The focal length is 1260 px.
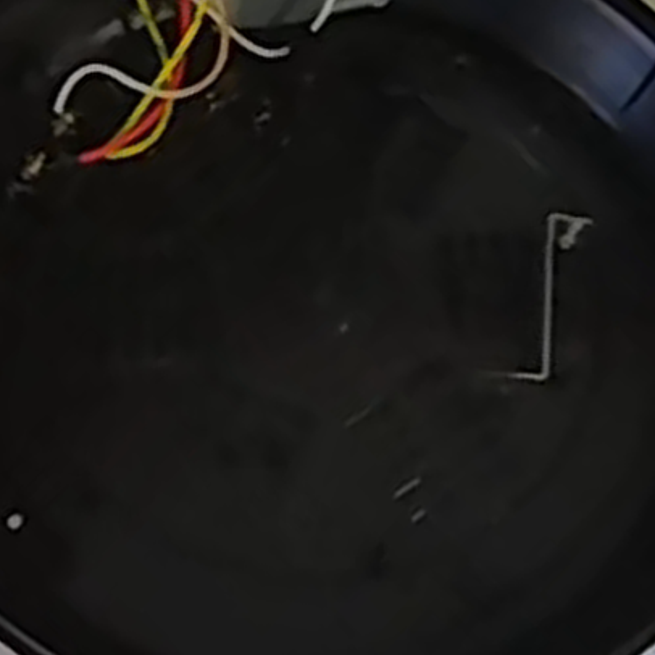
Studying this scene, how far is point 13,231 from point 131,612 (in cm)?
11.7

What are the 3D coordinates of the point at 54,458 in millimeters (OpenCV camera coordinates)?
(-76, 36, 353)

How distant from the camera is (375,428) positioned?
35.6cm

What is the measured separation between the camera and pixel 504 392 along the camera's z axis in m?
0.362

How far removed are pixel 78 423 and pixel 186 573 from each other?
0.175 feet

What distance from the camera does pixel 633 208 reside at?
0.391 meters

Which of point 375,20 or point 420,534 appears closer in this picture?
point 420,534

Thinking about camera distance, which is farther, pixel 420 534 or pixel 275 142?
pixel 275 142

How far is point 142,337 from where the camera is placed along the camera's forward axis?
366mm

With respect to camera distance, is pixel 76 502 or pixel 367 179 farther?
pixel 367 179

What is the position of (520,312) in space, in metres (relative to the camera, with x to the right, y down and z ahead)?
(0.057, -0.005, 0.374)

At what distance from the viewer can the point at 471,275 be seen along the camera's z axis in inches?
15.00

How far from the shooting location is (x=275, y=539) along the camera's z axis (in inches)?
13.52

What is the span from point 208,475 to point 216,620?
39 millimetres

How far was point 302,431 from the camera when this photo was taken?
0.355 meters

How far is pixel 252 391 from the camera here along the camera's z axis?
0.360 metres

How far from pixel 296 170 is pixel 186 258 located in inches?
1.83

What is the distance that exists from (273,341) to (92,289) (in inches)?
2.17

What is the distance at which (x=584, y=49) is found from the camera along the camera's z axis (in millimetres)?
401

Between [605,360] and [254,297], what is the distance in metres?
0.105

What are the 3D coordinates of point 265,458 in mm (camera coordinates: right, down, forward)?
(-17, 36, 352)
